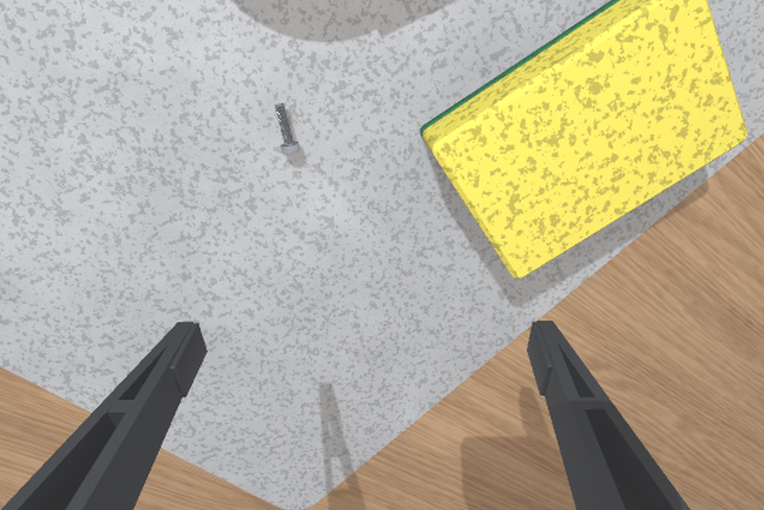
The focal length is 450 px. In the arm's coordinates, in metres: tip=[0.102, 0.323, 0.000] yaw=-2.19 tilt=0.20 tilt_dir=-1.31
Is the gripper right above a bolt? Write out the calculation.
Bolt: pixel (285, 130)
Where the gripper would land: (356, 213)
Error right in the picture: about -0.027 m
Error up in the picture: about 0.040 m
Picture right, in the arm's axes = (cos(yaw), sin(yaw)) = (cos(-2.19), sin(-2.19)) = (-0.580, -0.814)
Picture up, in the arm's axes = (-sin(yaw), cos(yaw)) = (0.814, -0.580)
Move = error right * picture right + error up * picture up = -0.027 * (-0.580, -0.814) + 0.040 * (0.814, -0.580) = (0.048, -0.001) m
New position = tip + move = (0.102, 0.323) + (0.048, -0.001) = (0.150, 0.322) m
Distance to move = sqrt(0.048^2 + (-0.001)^2) = 0.048 m
Lined up (within 0.02 m)? 0.048 >= 0.02, so no
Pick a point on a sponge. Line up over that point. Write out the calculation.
Sponge: pixel (592, 123)
Where the gripper would land: (356, 213)
Error right in the picture: about 0.089 m
Error up in the picture: about 0.046 m
Picture right, in the arm's axes = (cos(yaw), sin(yaw)) = (cos(-2.19), sin(-2.19)) = (-0.580, -0.814)
Picture up, in the arm's axes = (-sin(yaw), cos(yaw)) = (0.814, -0.580)
Move = error right * picture right + error up * picture up = 0.089 * (-0.580, -0.814) + 0.046 * (0.814, -0.580) = (-0.014, -0.099) m
New position = tip + move = (0.102, 0.323) + (-0.014, -0.099) = (0.088, 0.224) m
Distance to move = sqrt((-0.014)^2 + (-0.099)^2) = 0.100 m
Lined up already (within 0.02 m)? 0.100 >= 0.02, so no
